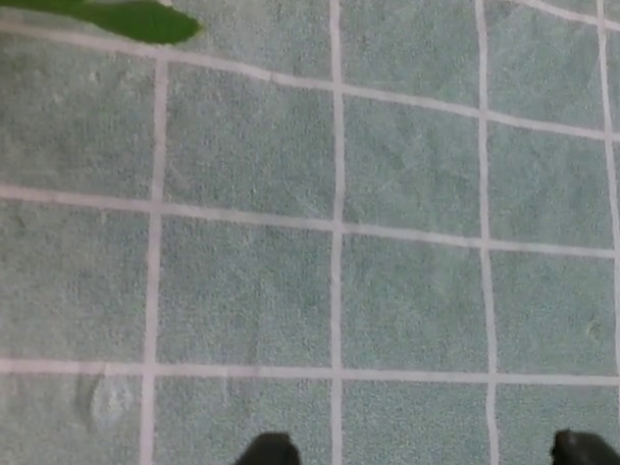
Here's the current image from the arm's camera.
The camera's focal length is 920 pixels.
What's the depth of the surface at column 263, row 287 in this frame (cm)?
23.4
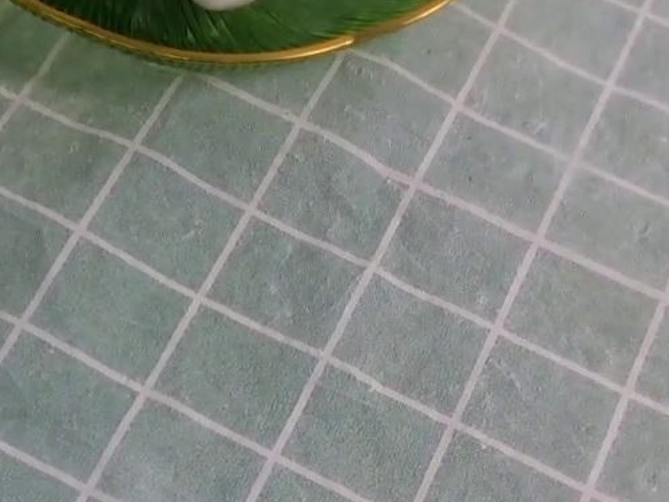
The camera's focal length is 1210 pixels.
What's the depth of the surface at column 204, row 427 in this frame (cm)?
39.3
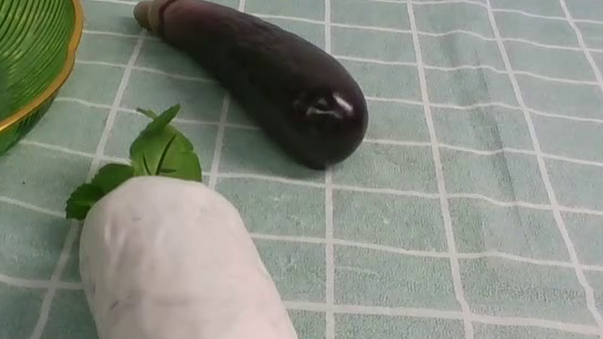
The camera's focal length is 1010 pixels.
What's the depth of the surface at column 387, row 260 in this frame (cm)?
37.7
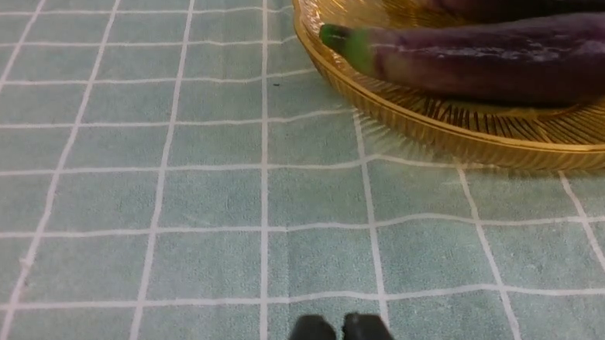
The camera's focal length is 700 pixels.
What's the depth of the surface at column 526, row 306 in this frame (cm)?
26.6
